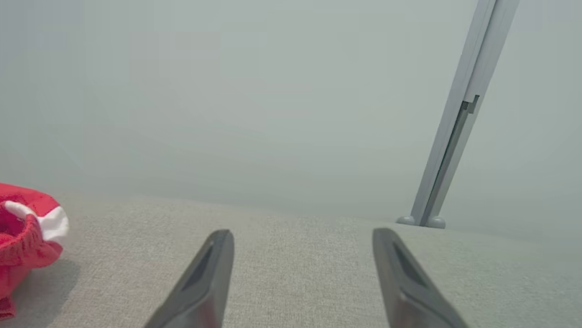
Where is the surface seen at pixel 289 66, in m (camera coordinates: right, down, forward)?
(0.000, -0.166, 0.642)

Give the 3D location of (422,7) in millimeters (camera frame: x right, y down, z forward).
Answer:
(217, -255, 602)

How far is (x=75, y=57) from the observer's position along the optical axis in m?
0.650

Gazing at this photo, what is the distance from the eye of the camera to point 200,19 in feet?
2.040

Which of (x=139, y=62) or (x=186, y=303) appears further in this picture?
(x=139, y=62)

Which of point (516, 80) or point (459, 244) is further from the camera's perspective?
point (516, 80)

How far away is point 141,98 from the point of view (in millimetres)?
672

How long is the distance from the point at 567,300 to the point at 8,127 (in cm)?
92.0

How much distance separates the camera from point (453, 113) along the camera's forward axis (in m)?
0.664

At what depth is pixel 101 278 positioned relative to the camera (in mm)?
282

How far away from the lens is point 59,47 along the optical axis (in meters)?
0.644

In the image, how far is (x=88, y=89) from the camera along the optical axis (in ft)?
2.196

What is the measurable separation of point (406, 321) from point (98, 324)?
0.790 ft

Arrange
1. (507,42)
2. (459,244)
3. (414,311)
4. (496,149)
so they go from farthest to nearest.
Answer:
(496,149)
(507,42)
(459,244)
(414,311)

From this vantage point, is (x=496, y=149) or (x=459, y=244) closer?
(x=459, y=244)

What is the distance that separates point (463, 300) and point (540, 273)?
13.4 centimetres

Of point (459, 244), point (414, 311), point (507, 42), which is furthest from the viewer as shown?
point (507, 42)

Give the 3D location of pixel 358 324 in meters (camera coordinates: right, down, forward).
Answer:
(0.052, 0.123, 0.256)

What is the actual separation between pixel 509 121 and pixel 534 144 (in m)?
0.079

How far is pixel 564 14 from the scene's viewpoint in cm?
59.5

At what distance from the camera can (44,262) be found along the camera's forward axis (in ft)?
0.765

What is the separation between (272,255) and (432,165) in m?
0.484

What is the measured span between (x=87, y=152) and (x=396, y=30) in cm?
61.3
